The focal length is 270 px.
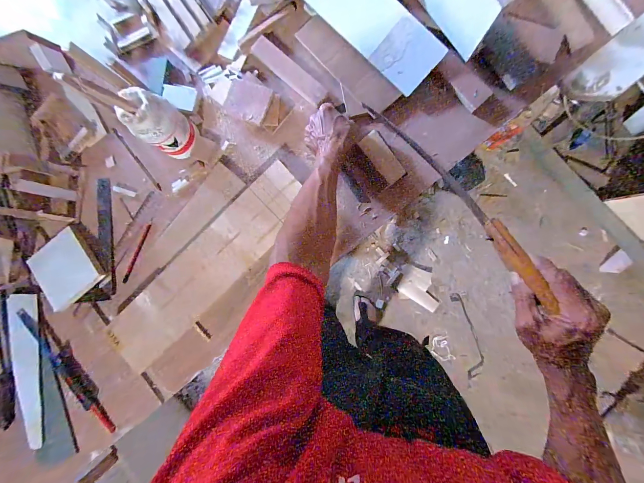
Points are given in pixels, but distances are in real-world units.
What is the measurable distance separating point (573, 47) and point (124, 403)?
1082mm

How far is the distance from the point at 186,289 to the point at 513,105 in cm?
70.1

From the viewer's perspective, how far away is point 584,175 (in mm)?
1187

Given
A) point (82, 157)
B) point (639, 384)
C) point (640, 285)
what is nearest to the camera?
point (82, 157)

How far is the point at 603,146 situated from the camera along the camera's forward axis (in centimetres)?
116.2

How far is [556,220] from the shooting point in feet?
3.838

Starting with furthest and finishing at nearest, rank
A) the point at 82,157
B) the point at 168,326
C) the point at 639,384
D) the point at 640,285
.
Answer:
the point at 640,285 > the point at 639,384 > the point at 82,157 > the point at 168,326

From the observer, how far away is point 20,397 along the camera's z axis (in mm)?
554

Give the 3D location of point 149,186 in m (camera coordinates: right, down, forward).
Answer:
(-0.351, -0.111, 0.560)

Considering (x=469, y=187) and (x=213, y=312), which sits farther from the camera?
(x=469, y=187)

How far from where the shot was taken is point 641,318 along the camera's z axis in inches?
46.65

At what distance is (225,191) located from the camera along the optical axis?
54.0 centimetres

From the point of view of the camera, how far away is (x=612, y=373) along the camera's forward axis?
3.913 feet

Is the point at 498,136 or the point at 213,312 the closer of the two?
the point at 213,312

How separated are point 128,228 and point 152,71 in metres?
0.331

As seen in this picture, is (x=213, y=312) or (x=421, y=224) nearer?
(x=213, y=312)

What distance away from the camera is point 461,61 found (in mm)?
502

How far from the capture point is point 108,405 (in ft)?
1.793

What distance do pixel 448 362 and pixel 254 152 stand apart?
1.205 metres

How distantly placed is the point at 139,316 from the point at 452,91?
72.1 cm

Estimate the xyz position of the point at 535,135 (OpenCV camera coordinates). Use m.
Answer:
(0.941, -0.466, 1.209)

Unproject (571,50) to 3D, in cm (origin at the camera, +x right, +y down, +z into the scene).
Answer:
(45.3, -34.7, 49.9)

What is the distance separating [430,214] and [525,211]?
1.248ft
